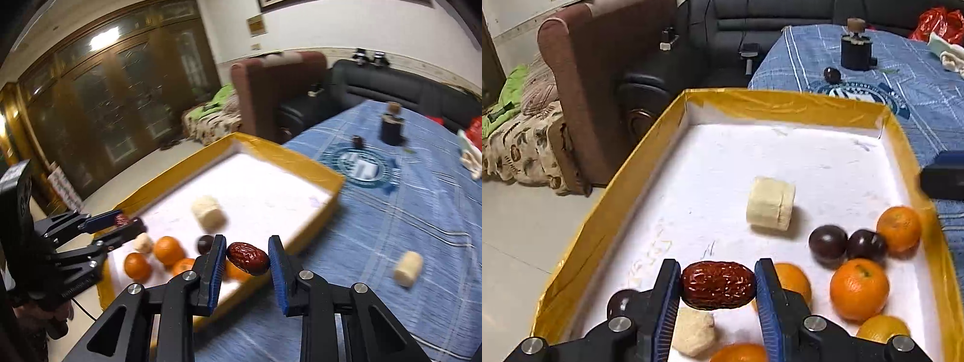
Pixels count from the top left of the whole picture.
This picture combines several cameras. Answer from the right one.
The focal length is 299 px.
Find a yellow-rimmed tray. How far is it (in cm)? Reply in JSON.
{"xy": [616, 183], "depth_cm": 21.2}
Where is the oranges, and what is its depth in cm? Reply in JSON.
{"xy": [858, 295], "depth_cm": 14.1}
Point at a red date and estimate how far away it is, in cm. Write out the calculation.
Location: (718, 285)
Edge pixels: (719, 261), (719, 310)
Size in pixels = 310 − 261 = 49 px
True size ≈ 1.9 cm
Distance = focal length × true size / size in pixels = 299 × 1.9 / 49 = 11.6 cm
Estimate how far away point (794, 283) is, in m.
0.150
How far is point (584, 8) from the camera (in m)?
0.967
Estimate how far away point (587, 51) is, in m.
1.053
